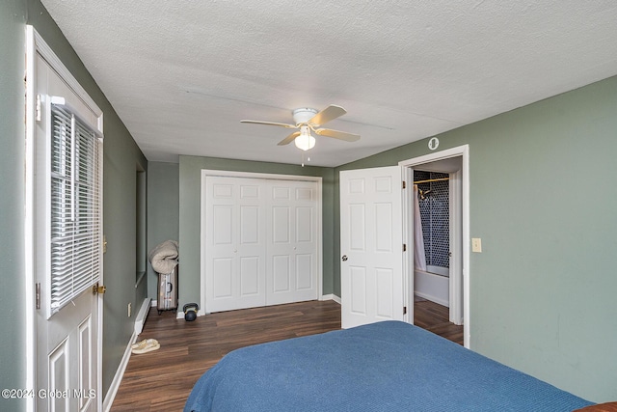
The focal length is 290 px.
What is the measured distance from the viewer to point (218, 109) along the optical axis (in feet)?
7.77

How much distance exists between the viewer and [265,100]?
7.20 feet

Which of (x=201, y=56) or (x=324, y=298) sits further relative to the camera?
(x=324, y=298)

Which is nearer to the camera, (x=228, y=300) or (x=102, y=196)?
(x=102, y=196)

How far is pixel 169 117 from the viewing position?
258cm

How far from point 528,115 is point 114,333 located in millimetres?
3772

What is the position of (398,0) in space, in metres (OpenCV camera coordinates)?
(0.36, -0.82, 1.18)

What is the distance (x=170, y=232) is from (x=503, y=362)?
4.78m

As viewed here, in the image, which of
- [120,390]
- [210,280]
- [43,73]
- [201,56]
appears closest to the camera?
[43,73]

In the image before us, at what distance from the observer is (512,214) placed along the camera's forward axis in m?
2.42

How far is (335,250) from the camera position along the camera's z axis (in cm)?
518

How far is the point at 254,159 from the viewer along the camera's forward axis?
4539mm

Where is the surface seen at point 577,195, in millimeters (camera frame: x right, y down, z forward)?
(1844, -73, 2008)

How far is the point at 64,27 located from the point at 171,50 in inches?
17.6

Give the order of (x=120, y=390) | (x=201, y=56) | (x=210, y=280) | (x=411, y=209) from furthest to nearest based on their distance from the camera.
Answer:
1. (x=210, y=280)
2. (x=411, y=209)
3. (x=120, y=390)
4. (x=201, y=56)

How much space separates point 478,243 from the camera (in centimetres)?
269

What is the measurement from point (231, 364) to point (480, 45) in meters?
2.13

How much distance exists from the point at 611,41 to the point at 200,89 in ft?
7.59

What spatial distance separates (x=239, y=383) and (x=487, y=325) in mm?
2241

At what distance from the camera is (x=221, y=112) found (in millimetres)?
2436

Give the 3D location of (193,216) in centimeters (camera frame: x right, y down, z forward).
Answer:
(-171, 16, 436)

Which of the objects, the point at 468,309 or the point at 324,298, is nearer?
the point at 468,309

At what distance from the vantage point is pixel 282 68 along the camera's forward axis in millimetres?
1732
